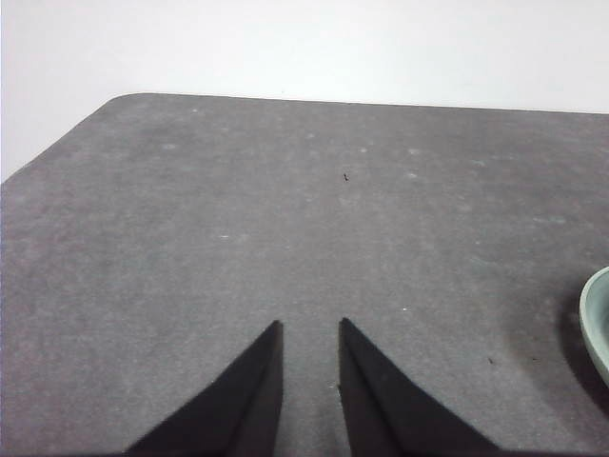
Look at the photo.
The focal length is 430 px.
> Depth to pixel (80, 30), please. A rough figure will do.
25 inches
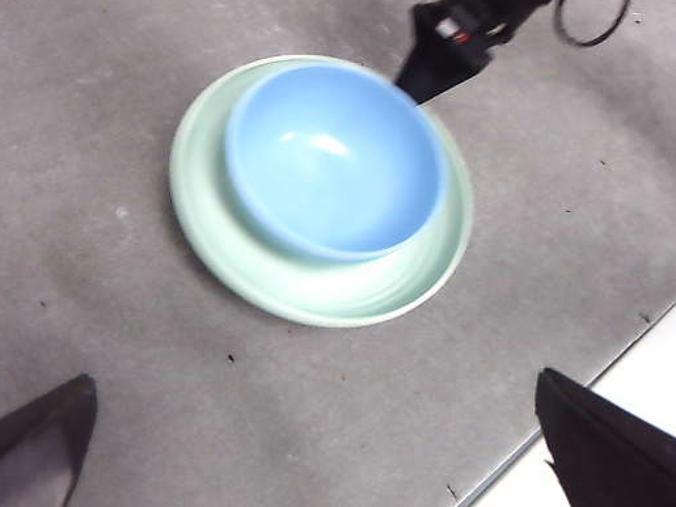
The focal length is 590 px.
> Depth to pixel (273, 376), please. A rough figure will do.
15 inches
